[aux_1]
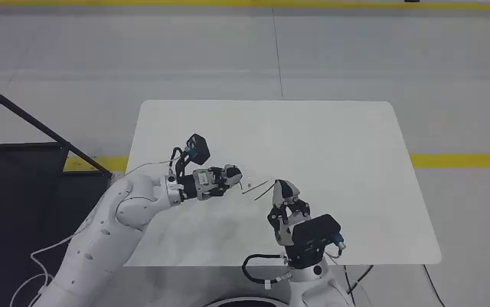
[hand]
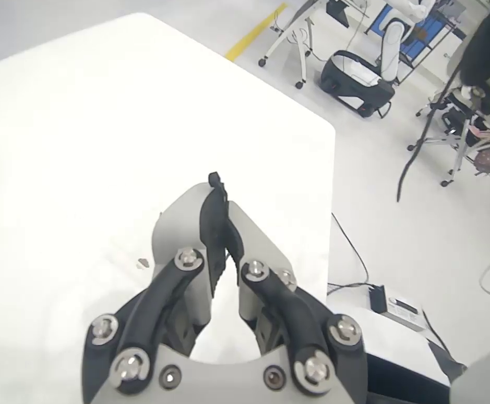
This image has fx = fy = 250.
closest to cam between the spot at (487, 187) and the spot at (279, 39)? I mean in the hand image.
The nearer one is the spot at (279, 39).
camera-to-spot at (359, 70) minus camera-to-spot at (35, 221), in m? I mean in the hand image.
2.05 meters farther.
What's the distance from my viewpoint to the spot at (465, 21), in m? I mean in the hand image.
Estimated at 4.47 meters.
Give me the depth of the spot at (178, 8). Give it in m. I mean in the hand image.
2.24 meters, roughly.
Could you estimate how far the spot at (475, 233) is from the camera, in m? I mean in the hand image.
Around 2.13 meters.
